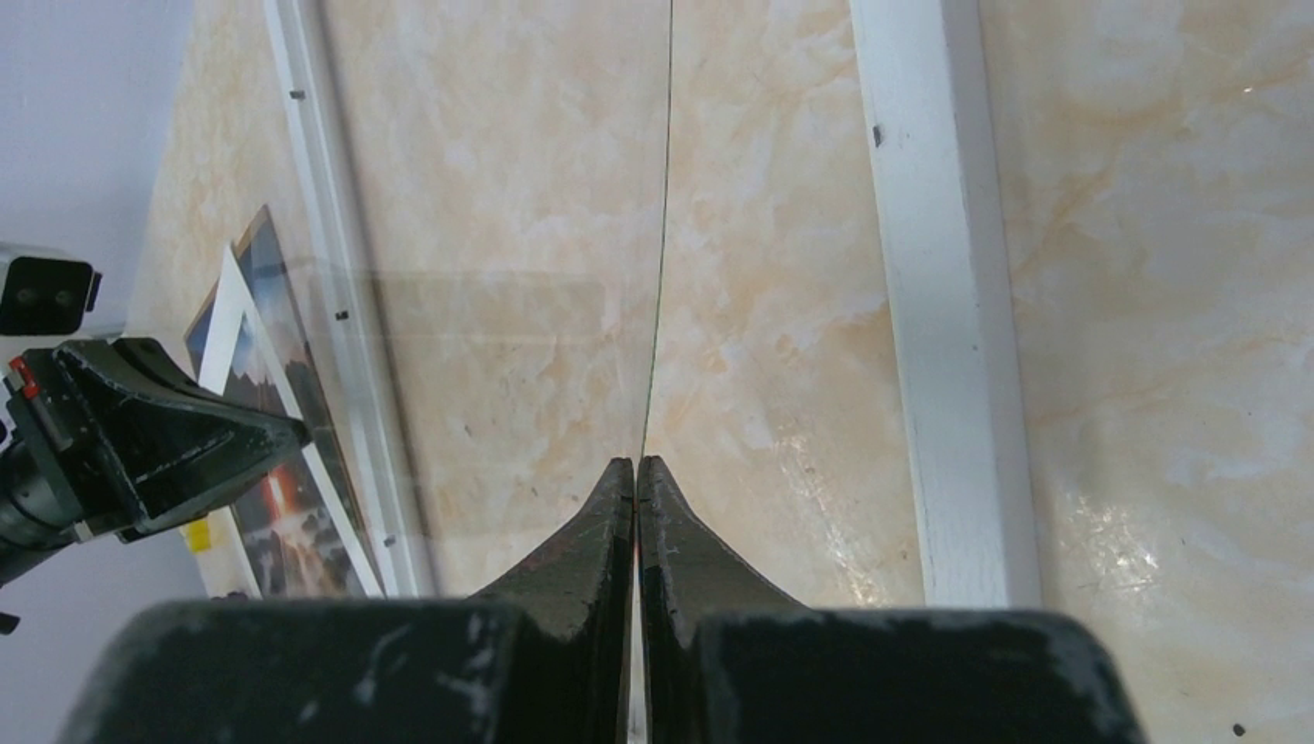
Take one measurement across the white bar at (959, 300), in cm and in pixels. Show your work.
Physical size ≈ 2.7 cm
Edges: (892, 309), (1008, 295)
Apparent size = √((1008 - 892)² + (309 - 295)²) = 117 px
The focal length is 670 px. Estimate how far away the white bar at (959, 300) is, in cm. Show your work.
Depth = focal length × physical size / apparent size = 670 × 2.7 / 117 = 15.5 cm
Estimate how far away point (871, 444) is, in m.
0.197
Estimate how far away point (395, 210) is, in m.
0.355
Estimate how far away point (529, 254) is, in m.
0.287
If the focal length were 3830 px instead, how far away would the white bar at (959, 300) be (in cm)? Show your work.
Depth = focal length × physical size / apparent size = 3830 × 2.7 / 117 = 88.4 cm
